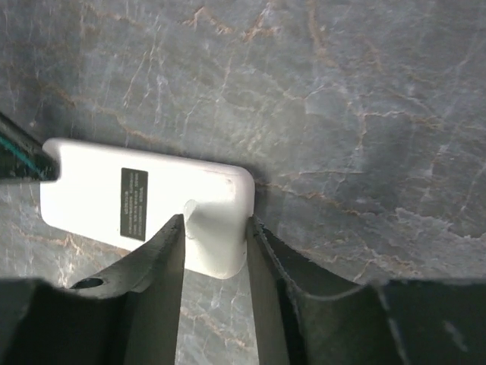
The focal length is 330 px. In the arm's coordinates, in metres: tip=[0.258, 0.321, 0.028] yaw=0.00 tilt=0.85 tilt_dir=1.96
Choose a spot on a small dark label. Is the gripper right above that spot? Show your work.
Small dark label: pixel (134, 202)
Going straight down, the gripper lands at: (216, 219)
Offset right in the image ≈ -0.047 m
Offset up in the image ≈ 0.005 m
Image right, in the arm's axes = (cos(yaw), sin(yaw)) = (cos(0.00), sin(0.00)) = (1.000, 0.000)
Image up, in the arm's axes = (-sin(yaw), cos(yaw)) = (0.000, 1.000)
Move = offset right × image right + offset up × image up = -0.047 × (1.000, 0.000) + 0.005 × (0.000, 1.000) = (-0.047, 0.005) m
Target = tip + move = (0.258, 0.321) + (-0.047, 0.005) = (0.211, 0.326) m
Length of the move = √((-0.047)² + 0.005²) = 0.047 m
Lined up (within 0.02 m)? 0.047 ≥ 0.02, so no
